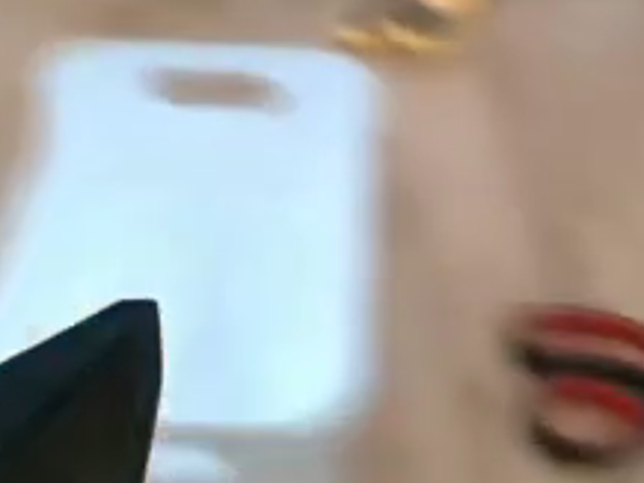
Please tell me the depth of the spot at pixel (360, 57) as seen from the camera.
about 55.5 cm
Can you tell how far the spot at pixel (268, 63) is from the camera?
about 41.6 cm
Depth to the spot at pixel (66, 149), please.
about 40.9 cm
In three-dimensional space, how far apart are the spot at pixel (117, 419) and the spot at pixel (268, 63)?
about 33.4 cm
The spot at pixel (360, 57) to the spot at pixel (508, 431), how far?
about 26.1 cm
